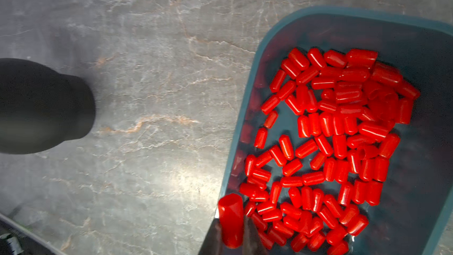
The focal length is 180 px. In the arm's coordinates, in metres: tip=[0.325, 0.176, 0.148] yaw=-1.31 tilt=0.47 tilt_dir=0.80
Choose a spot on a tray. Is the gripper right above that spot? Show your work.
Tray: at (240, 144)
Where the gripper would land: (231, 230)
Error right in the image ≈ -0.011 m (measured parallel to the ground, though from here the point appears right of the landing spot)
Error up in the image ≈ 0.032 m
Image right, in the arm's axes = (cos(yaw), sin(yaw)) = (cos(-1.31), sin(-1.31)) = (0.258, -0.966)
Image up, in the arm's axes = (-sin(yaw), cos(yaw)) = (0.966, 0.258)
Move = error right · image right + error up · image up = -0.011 · (0.258, -0.966) + 0.032 · (0.966, 0.258) = (0.028, 0.019) m
Goal = tip + move = (0.325, 0.176) + (0.028, 0.019) = (0.353, 0.195) m
Length of the move = √(0.028² + 0.019²) = 0.034 m
Lined up (within 0.02 m)? 0.034 ≥ 0.02, so no
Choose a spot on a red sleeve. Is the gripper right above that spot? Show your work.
Red sleeve: at (230, 210)
Where the gripper would land: (231, 230)
Error right in the image ≈ 0.002 m
Error up in the image ≈ 0.015 m
Image right, in the arm's axes = (cos(yaw), sin(yaw)) = (cos(-1.31), sin(-1.31)) = (0.258, -0.966)
Image up, in the arm's axes = (-sin(yaw), cos(yaw)) = (0.966, 0.258)
Move = error right · image right + error up · image up = 0.002 · (0.258, -0.966) + 0.015 · (0.966, 0.258) = (0.015, 0.002) m
Goal = tip + move = (0.325, 0.176) + (0.015, 0.002) = (0.340, 0.178) m
Length of the move = √(0.015² + 0.002²) = 0.015 m
Lined up (within 0.02 m)? 0.015 < 0.02, so yes
